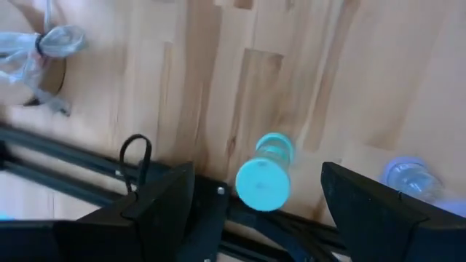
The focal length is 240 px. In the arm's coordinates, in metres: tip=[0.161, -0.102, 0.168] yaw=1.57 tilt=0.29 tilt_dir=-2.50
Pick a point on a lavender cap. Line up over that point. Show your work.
Lavender cap: at (408, 175)
Where the gripper would land: (269, 132)
Offset right in the image ≈ 0.135 m
Offset up in the image ≈ -0.037 m
Image right, in the arm's axes = (cos(yaw), sin(yaw)) = (cos(1.57), sin(1.57)) = (0.001, 1.000)
Image up, in the arm's axes = (-sin(yaw), cos(yaw)) = (-1.000, 0.001)
Move = offset right * image right + offset up * image up = 0.135 * (0.001, 1.000) + (-0.037) * (-1.000, 0.001) = (0.037, 0.135) m
New position = tip + move = (0.161, -0.102) + (0.037, 0.135) = (0.198, 0.033) m
Length of the move = sqrt(0.037^2 + 0.135^2) = 0.140 m
Already lined up (within 0.02 m)? 0.140 >= 0.02, so no
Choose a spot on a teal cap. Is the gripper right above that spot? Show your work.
Teal cap: at (263, 178)
Where the gripper would land: (269, 132)
Offset right in the image ≈ -0.001 m
Offset up in the image ≈ -0.025 m
Image right, in the arm's axes = (cos(yaw), sin(yaw)) = (cos(1.57), sin(1.57)) = (0.001, 1.000)
Image up, in the arm's axes = (-sin(yaw), cos(yaw)) = (-1.000, 0.001)
Move = offset right * image right + offset up * image up = -0.001 * (0.001, 1.000) + (-0.025) * (-1.000, 0.001) = (0.025, -0.001) m
New position = tip + move = (0.161, -0.102) + (0.025, -0.001) = (0.186, -0.103) m
Length of the move = sqrt(0.025^2 + (-0.001)^2) = 0.025 m
Lined up (within 0.02 m)? 0.025 >= 0.02, so no
